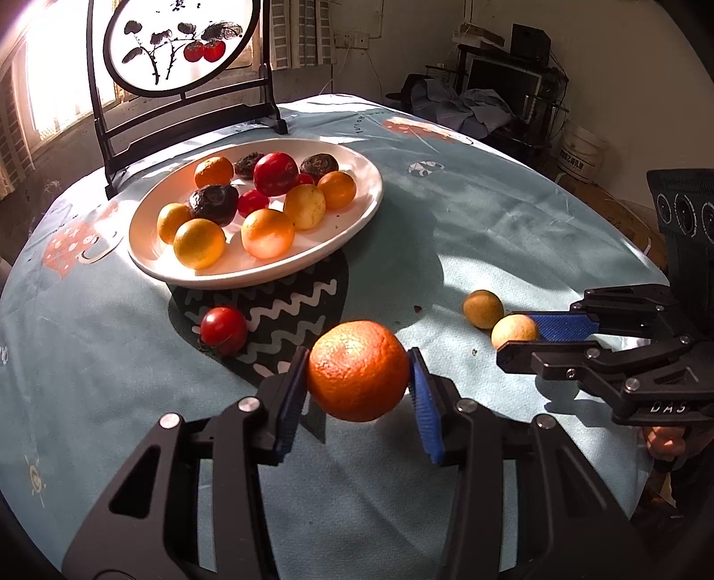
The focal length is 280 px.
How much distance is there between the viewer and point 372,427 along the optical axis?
0.130 meters

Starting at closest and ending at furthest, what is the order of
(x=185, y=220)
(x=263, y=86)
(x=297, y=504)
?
1. (x=297, y=504)
2. (x=185, y=220)
3. (x=263, y=86)

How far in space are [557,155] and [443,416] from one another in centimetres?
150.4

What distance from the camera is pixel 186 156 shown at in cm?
37.3

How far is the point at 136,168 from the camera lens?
0.374 m

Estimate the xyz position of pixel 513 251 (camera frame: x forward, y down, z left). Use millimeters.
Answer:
(231, -30, -150)

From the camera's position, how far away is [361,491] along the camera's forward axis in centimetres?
10.6

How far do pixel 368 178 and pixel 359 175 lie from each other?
0.079 ft

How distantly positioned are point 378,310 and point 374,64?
1.403m

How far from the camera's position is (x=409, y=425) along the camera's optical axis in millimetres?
131

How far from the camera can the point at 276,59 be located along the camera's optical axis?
2.209 feet

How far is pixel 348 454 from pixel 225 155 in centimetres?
35.5

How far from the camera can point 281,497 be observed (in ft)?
0.330

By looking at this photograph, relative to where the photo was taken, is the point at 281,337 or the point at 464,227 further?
the point at 464,227

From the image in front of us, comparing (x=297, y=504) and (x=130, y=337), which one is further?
(x=130, y=337)

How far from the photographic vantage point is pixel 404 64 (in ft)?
3.631

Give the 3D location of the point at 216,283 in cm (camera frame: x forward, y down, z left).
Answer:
(15.2, 0.0, 8.6)
